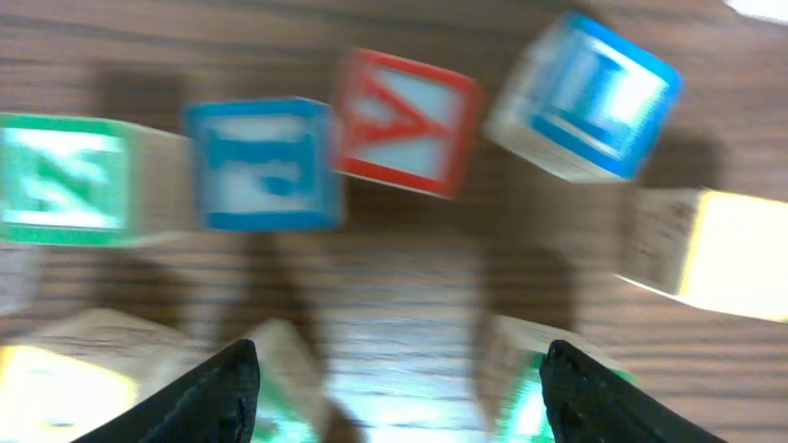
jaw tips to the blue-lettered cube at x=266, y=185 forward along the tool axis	1.8 cm
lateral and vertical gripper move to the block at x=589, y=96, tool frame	4.8 cm right, then 5.7 cm up
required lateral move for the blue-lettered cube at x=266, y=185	Left
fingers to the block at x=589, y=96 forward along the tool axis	3.0 cm
